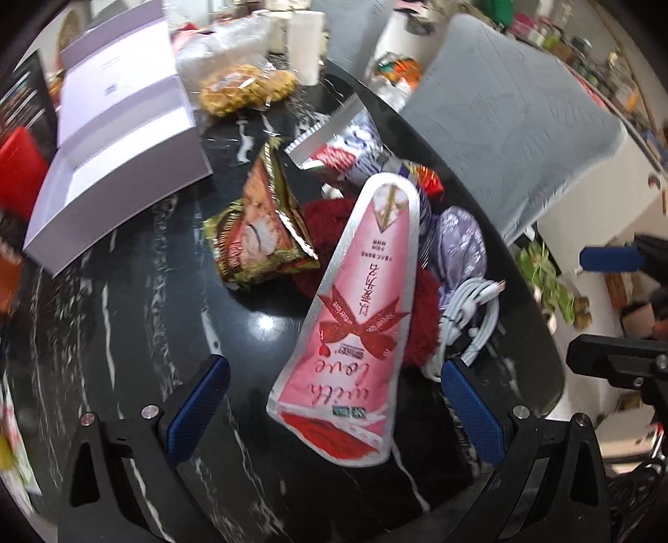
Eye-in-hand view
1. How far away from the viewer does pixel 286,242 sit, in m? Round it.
0.12 meters.
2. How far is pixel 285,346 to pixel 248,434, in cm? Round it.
It comes to 6 centimeters.
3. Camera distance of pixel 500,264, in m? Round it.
The camera is 0.20 meters from pixel 500,264.
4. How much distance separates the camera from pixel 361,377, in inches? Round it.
That's 4 inches.
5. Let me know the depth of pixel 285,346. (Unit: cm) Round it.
Close to 16 centimeters.
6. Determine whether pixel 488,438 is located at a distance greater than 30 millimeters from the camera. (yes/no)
yes
